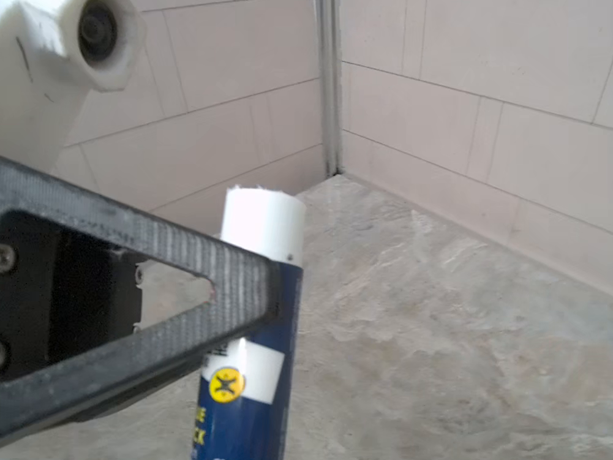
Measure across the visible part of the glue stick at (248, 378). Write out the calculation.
Physical size ≈ 2.4 cm
Endpoints: (200, 373), (292, 384)
Size in pixels = sqrt((292 - 200)^2 + (384 - 373)^2) = 93 px
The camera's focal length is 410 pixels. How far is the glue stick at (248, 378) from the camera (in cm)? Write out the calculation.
Depth = focal length * physical size / size in pixels = 410 * 2.4 / 93 = 10.6 cm
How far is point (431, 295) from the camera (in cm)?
57.3
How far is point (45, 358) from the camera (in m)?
0.10
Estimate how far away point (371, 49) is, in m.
0.72
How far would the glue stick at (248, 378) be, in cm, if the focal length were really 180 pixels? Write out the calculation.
Depth = focal length * physical size / size in pixels = 180 * 2.4 / 93 = 4.6 cm
